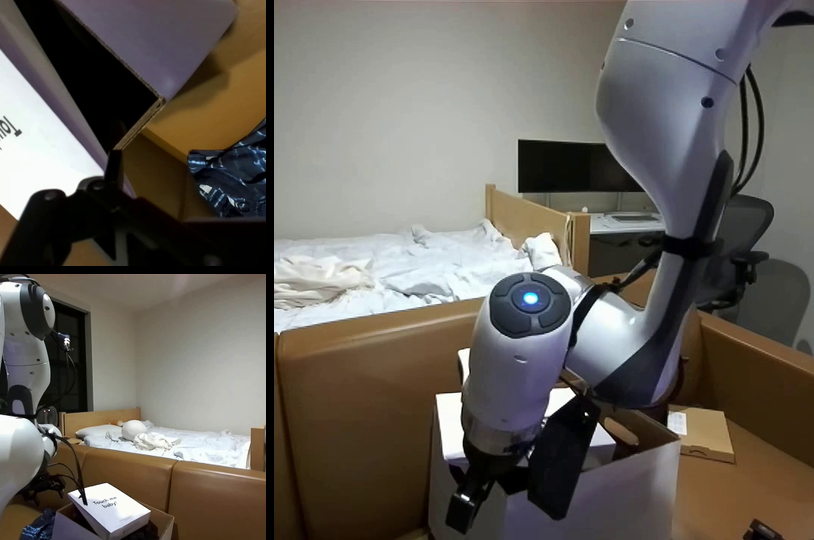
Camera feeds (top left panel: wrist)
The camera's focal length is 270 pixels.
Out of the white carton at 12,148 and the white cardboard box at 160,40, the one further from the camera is the white carton.
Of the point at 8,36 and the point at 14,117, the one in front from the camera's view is the point at 8,36.
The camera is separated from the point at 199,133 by 58.6 cm.
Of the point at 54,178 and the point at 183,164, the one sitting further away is the point at 183,164.
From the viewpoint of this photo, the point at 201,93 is 52.5 cm away.
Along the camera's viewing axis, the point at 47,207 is 10.2 cm out.
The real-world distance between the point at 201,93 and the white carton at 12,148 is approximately 36.6 cm.
